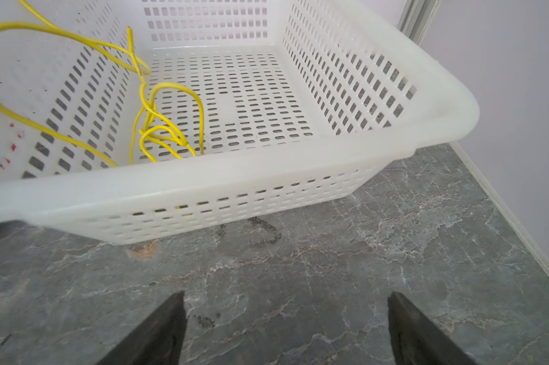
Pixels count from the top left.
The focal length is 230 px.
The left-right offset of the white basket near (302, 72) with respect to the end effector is 0.024m right.
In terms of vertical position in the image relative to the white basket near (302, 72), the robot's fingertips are further down.
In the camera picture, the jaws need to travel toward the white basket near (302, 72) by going up.
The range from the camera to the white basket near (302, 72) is 0.295m.
